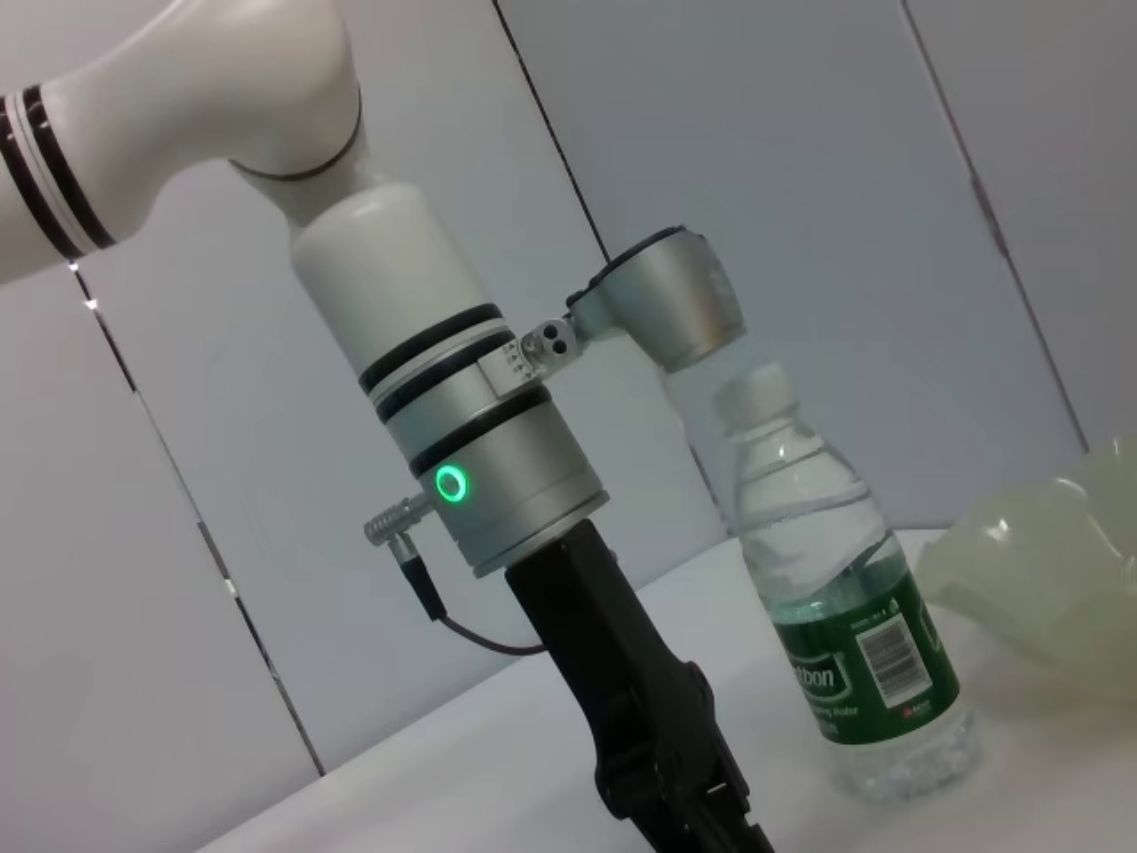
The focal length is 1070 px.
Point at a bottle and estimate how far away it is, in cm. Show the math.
Position in the image: (826, 564)
Endpoints: (744, 375), (925, 792)
Span in pixels = sqrt((925 - 744)**2 + (792 - 375)**2) = 455 px
Actual span ~ 17.6 cm
Distance from the camera = focal length * actual span / span in pixels = 1070 * 17.6 / 455 = 41.4 cm
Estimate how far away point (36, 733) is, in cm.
75.1
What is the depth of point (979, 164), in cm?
58.8
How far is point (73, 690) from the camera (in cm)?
76.3
